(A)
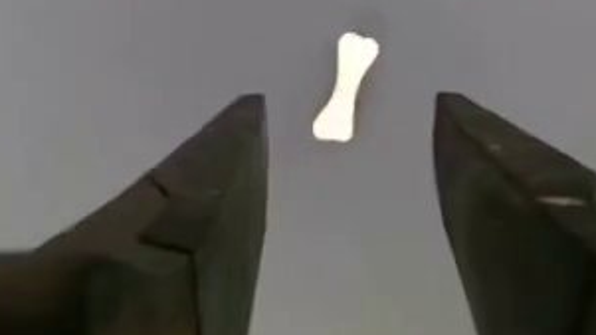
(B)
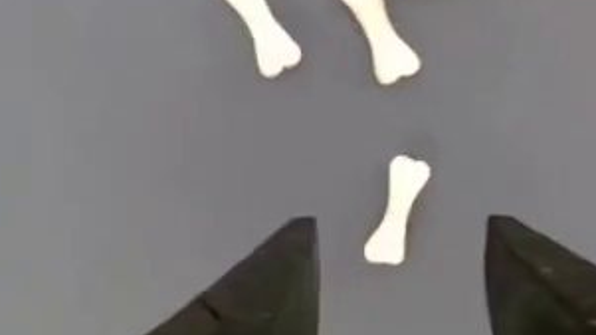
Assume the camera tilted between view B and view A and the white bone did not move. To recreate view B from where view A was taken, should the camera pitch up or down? Up.
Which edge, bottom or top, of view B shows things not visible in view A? Top.
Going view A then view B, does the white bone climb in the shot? No.
